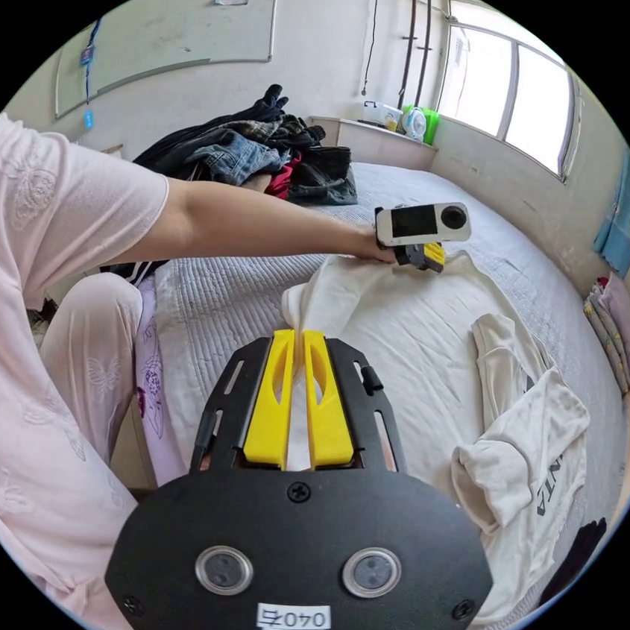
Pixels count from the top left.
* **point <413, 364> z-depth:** 23 cm.
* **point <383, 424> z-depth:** 7 cm.
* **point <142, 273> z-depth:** 28 cm.
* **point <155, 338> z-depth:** 22 cm.
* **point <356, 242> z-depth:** 27 cm.
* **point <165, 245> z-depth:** 16 cm.
